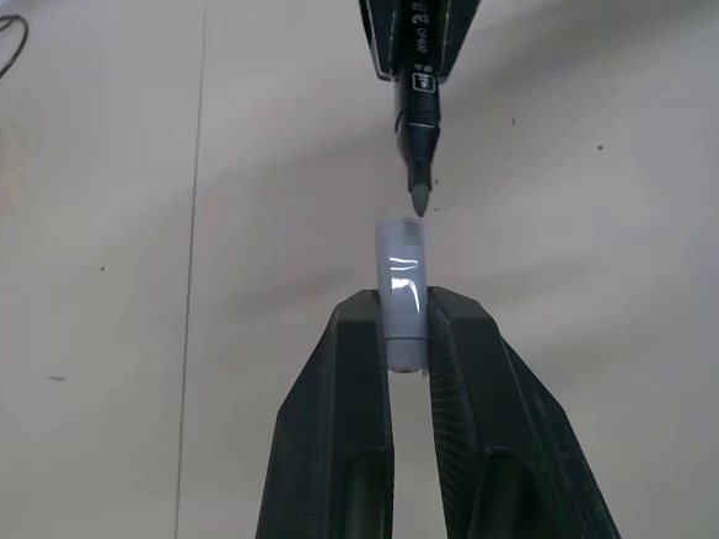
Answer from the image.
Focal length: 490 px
The cap near column 404, row 283 has a depth from the camera of 9.4 centimeters.
The real-world distance between the spot at pixel column 386, row 522 and the cap near column 404, row 283 is approximately 4.4 centimeters.
In camera coordinates, the spot at pixel column 475, row 422 has a depth of 6.3 centimeters.
